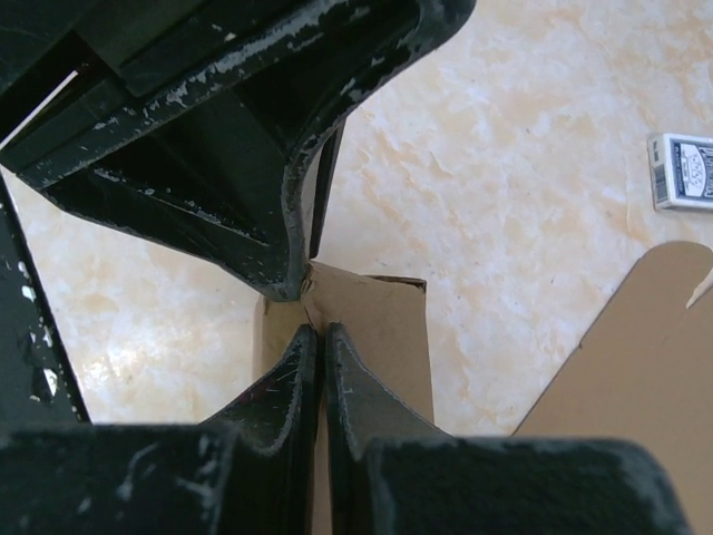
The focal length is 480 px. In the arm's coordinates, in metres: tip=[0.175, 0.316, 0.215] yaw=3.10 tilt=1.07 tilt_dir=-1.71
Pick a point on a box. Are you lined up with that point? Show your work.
Box: pixel (701, 166)
Where the gripper would land if it went straight down: (274, 352)
Gap right in the picture ≈ 0.365 m
Gap up in the picture ≈ 0.163 m
Picture right, in the arm's axes = (cos(yaw), sin(yaw)) = (cos(3.10), sin(3.10)) = (-0.999, 0.042)
Picture up, in the arm's axes = (-sin(yaw), cos(yaw)) = (-0.042, -0.999)
Move = gap right × picture right + gap up × picture up = 0.365 × (-0.999, 0.042) + 0.163 × (-0.042, -0.999) = (-0.371, -0.148) m
Goal = tip + move = (0.175, 0.316) + (-0.371, -0.148) = (-0.196, 0.168) m
Length of the move = √((-0.371)² + (-0.148)²) = 0.399 m
Lined up (within 0.02 m)? 0.399 ≥ 0.02, so no
